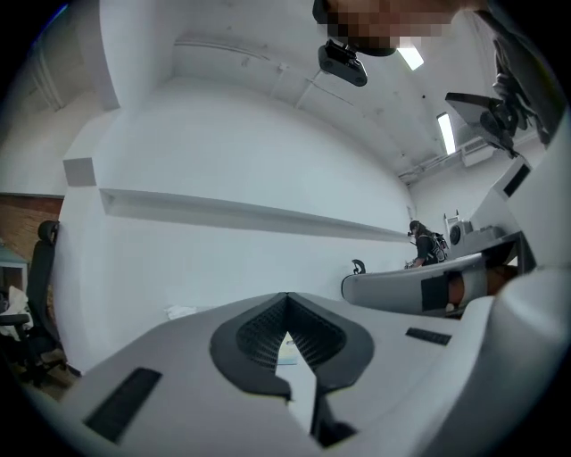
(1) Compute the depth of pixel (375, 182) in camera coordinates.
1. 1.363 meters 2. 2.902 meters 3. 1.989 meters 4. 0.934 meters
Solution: 3
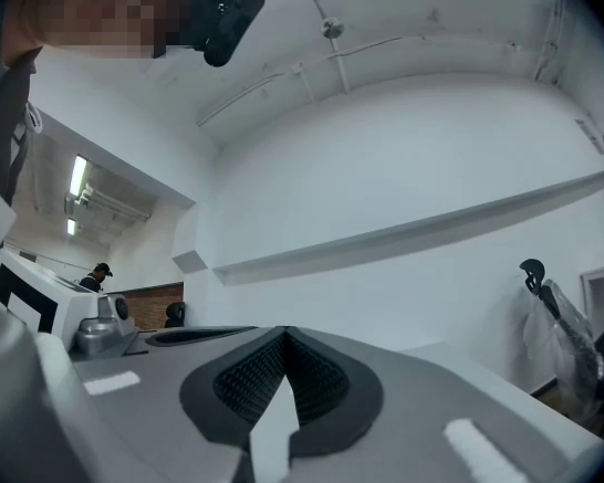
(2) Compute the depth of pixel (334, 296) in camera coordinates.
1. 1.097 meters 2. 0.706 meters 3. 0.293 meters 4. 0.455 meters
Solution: 1
